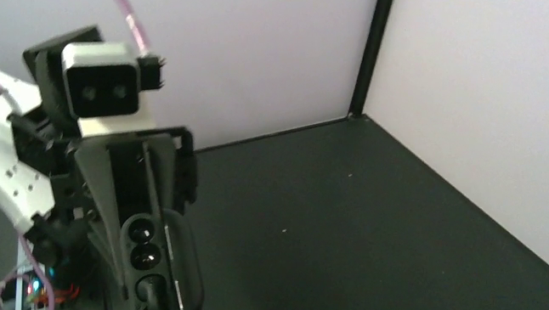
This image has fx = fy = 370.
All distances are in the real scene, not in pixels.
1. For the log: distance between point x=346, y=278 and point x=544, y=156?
404 mm
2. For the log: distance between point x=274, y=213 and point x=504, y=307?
402 mm
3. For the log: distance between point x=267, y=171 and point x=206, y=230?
206 mm
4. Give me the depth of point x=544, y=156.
657 mm
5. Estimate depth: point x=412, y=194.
788 mm
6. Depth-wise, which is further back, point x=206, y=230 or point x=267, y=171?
Point x=267, y=171
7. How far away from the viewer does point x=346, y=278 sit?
610 mm
